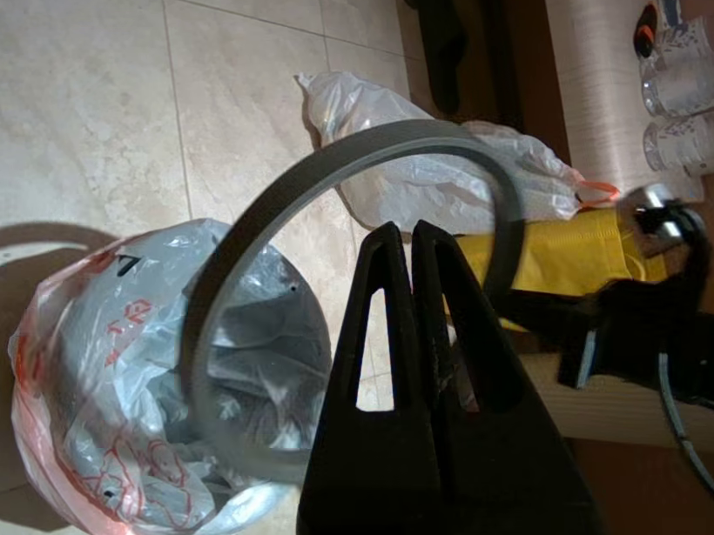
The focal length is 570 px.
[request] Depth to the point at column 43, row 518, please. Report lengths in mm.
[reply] Approximately 614 millimeters.
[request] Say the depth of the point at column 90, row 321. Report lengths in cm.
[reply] Roughly 40.0 centimeters from the viewpoint.
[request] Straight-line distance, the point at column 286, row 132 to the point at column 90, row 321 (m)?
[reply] Close to 0.583 meters.
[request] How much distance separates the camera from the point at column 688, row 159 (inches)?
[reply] Roughly 33.4 inches from the viewpoint.
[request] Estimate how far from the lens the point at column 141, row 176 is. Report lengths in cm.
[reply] Close to 74.7 centimeters.
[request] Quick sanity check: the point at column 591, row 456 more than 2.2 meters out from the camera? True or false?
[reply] false
